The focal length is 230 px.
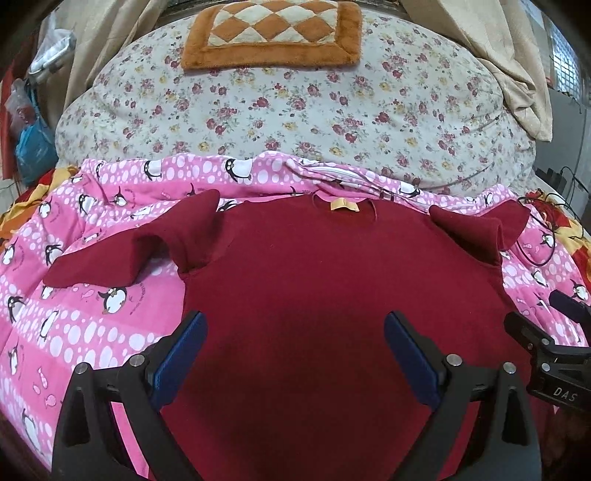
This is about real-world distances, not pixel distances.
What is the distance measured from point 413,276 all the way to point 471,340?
9.7cm

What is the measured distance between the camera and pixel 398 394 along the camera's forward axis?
12.6cm

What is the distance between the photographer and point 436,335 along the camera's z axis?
16.2cm

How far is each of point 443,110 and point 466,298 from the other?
479mm

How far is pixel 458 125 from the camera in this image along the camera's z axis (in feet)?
1.334

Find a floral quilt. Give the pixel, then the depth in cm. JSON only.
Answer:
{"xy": [295, 110], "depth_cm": 40.0}

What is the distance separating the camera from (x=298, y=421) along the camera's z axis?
0.377ft

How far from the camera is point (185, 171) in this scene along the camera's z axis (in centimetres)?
37.6

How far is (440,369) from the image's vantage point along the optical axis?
0.063 meters

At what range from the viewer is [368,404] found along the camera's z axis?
0.402 feet

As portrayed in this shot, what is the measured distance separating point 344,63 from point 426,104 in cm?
21.4

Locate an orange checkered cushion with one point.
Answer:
[273,33]

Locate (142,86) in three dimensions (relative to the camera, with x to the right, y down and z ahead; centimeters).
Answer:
(-38.2, -40.0, 35.7)

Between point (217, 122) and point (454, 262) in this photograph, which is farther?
point (217, 122)

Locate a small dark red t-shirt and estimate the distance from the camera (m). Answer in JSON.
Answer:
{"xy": [314, 281], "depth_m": 0.217}

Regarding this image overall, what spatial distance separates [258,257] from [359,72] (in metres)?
0.448

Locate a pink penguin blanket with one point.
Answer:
[74, 326]

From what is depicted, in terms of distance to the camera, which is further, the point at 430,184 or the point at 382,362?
the point at 430,184

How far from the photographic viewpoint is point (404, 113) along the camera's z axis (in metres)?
0.397

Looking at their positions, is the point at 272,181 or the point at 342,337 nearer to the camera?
the point at 342,337

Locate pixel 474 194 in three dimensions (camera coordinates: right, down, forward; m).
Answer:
(0.425, -0.129, 0.406)
